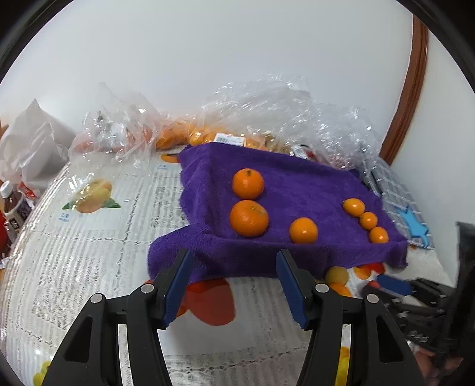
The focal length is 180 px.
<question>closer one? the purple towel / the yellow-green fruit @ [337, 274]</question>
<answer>That's the yellow-green fruit.</answer>
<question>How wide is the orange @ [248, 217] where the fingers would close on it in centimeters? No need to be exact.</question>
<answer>Roughly 4 cm.</answer>
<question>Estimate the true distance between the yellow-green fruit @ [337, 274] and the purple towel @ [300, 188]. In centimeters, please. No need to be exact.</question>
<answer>roughly 18 cm</answer>
